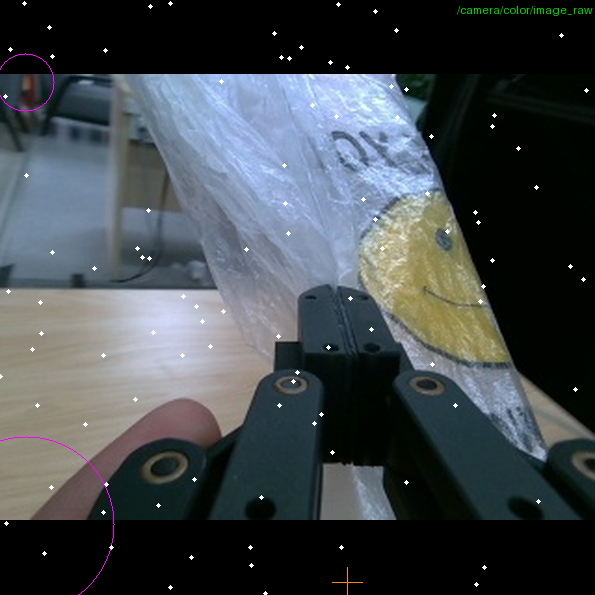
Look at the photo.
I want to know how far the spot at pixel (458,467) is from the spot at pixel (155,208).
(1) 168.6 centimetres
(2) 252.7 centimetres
1
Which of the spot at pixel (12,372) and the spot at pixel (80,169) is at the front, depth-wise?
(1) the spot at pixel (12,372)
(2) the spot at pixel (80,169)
1
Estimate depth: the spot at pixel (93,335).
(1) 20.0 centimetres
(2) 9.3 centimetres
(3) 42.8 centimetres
3
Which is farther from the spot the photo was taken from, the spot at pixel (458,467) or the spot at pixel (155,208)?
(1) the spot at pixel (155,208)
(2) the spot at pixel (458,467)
1
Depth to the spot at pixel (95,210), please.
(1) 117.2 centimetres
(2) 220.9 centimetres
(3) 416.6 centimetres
2
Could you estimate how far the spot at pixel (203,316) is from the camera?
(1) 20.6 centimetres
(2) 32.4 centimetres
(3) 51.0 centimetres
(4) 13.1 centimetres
3
